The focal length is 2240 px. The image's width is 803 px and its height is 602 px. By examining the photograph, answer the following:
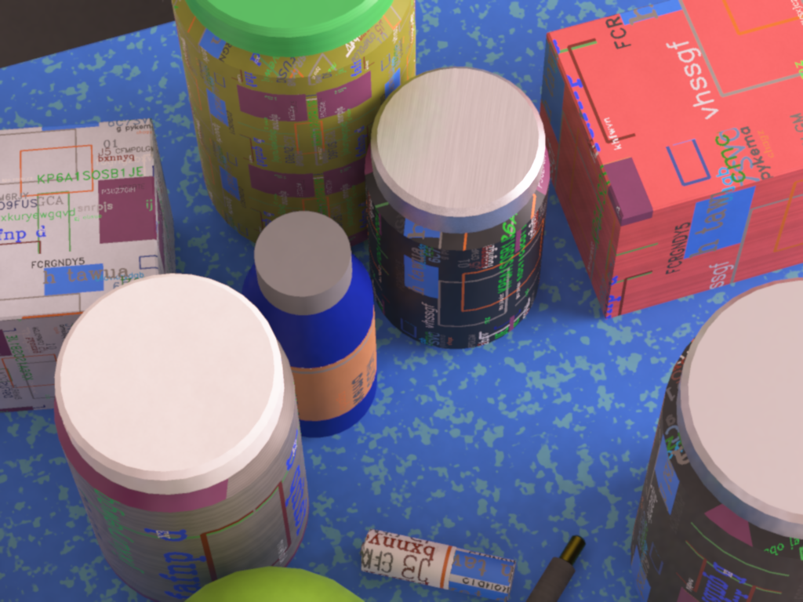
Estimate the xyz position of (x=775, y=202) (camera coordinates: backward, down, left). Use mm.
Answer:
(-750, -33, -125)

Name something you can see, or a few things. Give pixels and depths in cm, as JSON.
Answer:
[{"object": "jar", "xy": [456, 206], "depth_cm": 69.9}, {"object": "bottle", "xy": [317, 317], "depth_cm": 70.4}]

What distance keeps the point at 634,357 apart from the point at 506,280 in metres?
0.068

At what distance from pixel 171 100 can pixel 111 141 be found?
9.5cm

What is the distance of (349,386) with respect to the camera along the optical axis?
2.446ft

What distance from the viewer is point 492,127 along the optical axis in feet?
2.336

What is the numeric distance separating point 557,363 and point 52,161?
188mm

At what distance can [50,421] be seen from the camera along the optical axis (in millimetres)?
778

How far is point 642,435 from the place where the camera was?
2.536 feet

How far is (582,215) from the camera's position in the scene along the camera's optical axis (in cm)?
78.2

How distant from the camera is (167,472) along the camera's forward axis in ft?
2.114

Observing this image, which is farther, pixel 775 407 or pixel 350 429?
pixel 350 429

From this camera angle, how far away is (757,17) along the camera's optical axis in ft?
2.489

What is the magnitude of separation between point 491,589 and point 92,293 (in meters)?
0.162

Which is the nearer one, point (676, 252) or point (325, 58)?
point (325, 58)

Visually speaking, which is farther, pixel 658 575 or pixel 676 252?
pixel 676 252

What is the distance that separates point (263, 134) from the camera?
0.726 m

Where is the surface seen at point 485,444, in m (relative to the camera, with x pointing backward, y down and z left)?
(-0.772, 0.050, -0.029)
